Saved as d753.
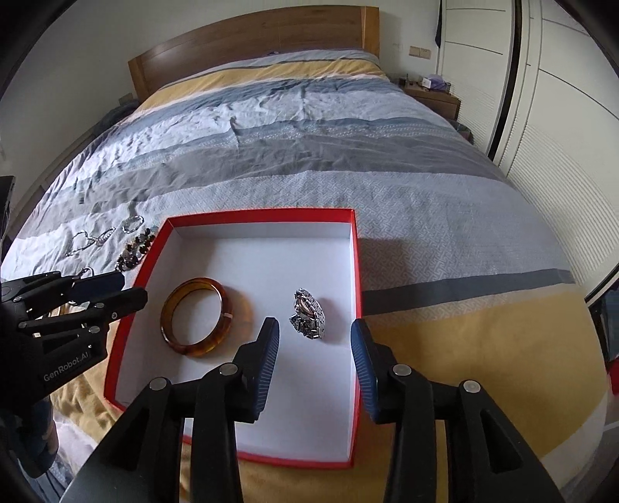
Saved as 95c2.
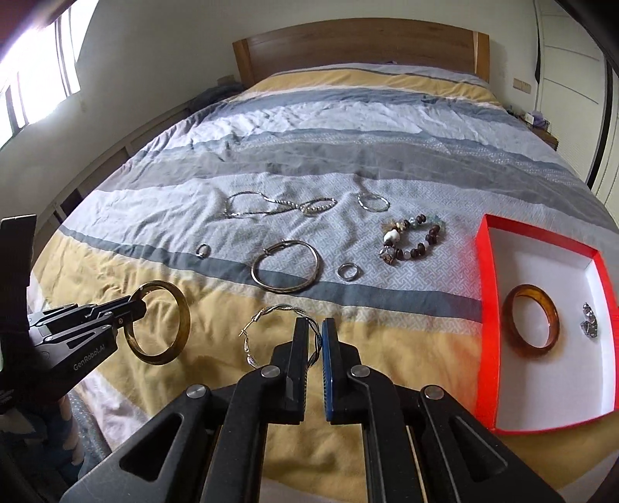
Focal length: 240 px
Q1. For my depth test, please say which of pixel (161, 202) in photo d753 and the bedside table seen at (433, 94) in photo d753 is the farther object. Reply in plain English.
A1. My answer is the bedside table seen at (433, 94) in photo d753.

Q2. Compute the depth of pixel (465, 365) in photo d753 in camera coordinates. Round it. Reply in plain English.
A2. Maybe 15 cm.

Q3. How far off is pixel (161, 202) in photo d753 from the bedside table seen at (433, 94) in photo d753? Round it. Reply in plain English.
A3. About 158 cm apart.

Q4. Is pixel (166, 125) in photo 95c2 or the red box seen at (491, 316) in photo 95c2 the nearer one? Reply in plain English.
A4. The nearer one is the red box seen at (491, 316) in photo 95c2.

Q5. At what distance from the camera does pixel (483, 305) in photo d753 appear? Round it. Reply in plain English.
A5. It's about 18 cm away.

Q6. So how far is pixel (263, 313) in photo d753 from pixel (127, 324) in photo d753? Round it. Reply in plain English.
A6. Just about 13 cm.

